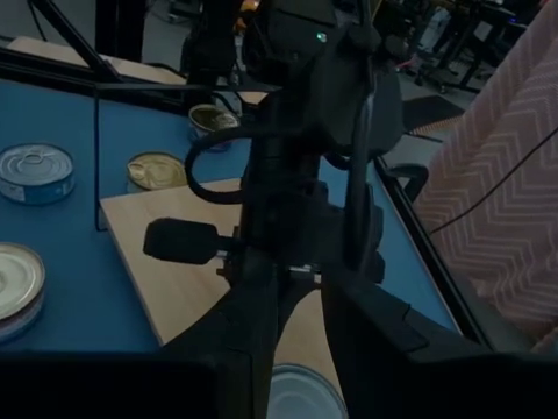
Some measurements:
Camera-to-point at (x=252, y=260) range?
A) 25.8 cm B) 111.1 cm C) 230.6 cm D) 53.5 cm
A

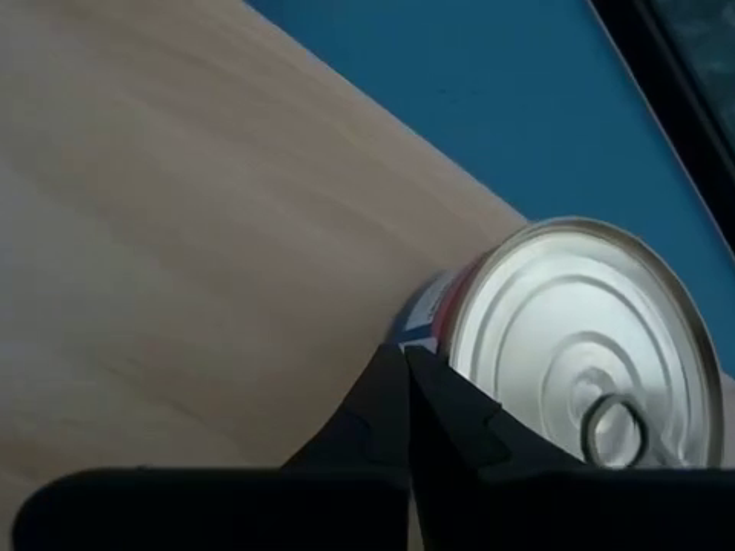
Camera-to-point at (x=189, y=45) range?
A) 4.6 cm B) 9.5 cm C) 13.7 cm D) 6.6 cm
C

